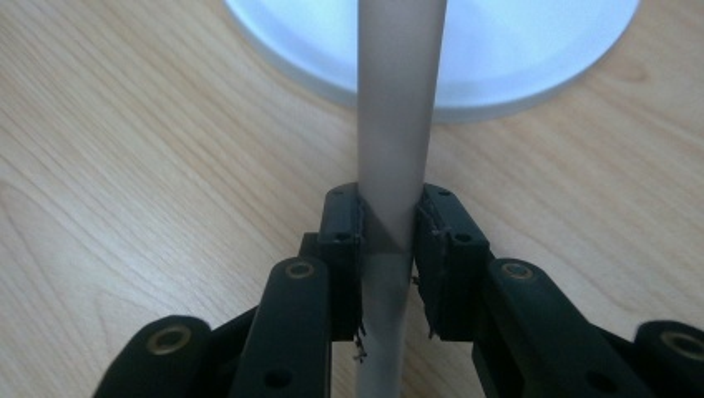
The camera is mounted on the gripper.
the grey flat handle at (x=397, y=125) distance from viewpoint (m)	0.077
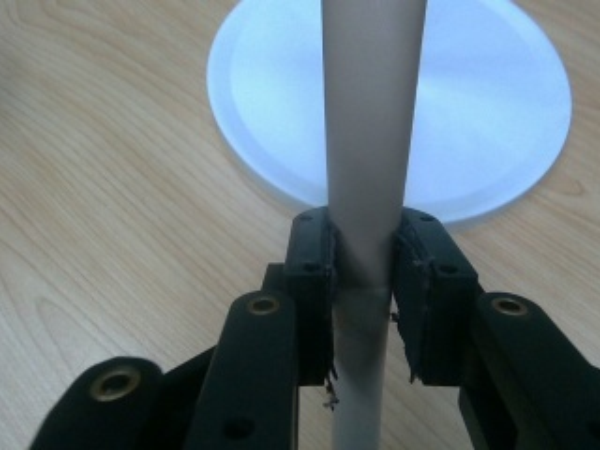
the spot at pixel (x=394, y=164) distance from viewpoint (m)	0.079
